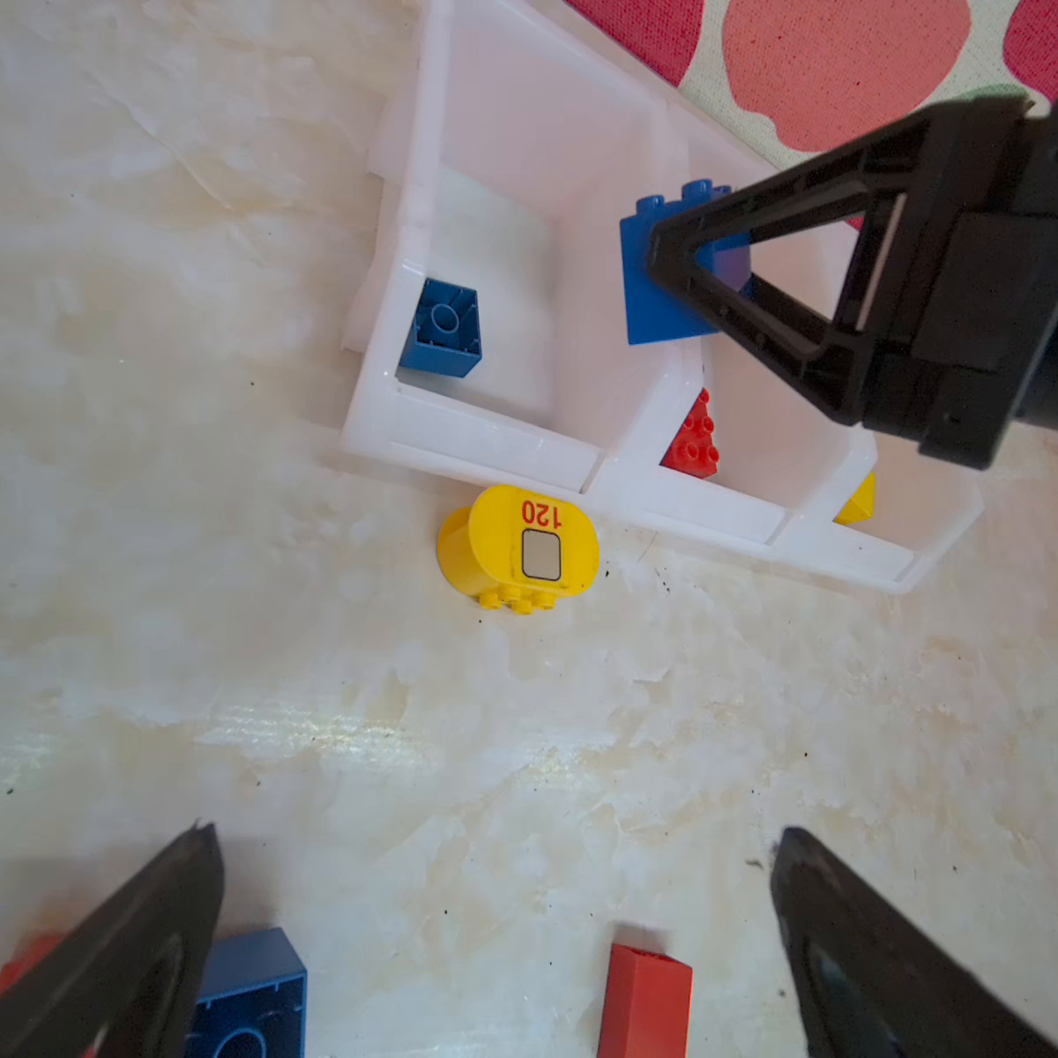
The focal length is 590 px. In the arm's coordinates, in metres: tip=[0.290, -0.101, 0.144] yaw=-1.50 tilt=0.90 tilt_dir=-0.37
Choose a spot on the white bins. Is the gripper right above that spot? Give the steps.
White bins: at (468, 438)
Spot straight below the gripper: (306, 788)
Error right in the picture ≈ 0.041 m
Error up in the picture ≈ 0.117 m
Picture right, in the arm's axes = (cos(yaw), sin(yaw)) = (cos(-1.50), sin(-1.50)) = (0.071, -0.997)
Picture up, in the arm's axes = (-sin(yaw), cos(yaw)) = (0.997, 0.071)
Move = error right × picture right + error up × picture up = 0.041 × (0.071, -0.997) + 0.117 × (0.997, 0.071) = (0.120, -0.033) m
Goal = tip + move = (0.290, -0.101) + (0.120, -0.033) = (0.410, -0.134) m
Length of the move = √(0.120² + (-0.033)²) = 0.124 m
Lined up (within 0.02 m)? 0.124 ≥ 0.02, so no
